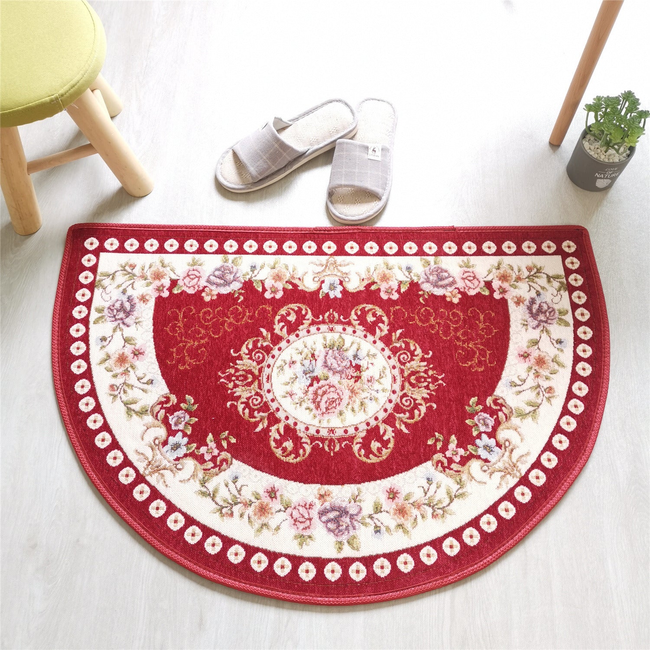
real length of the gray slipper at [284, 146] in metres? Approximately 0.25 m
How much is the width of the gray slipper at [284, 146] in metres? Approximately 0.09 m
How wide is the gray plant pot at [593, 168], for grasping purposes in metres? Approximately 0.10 m
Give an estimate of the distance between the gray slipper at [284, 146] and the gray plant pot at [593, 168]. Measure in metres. Approximately 0.49 m
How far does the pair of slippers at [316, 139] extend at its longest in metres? Approximately 0.29 m
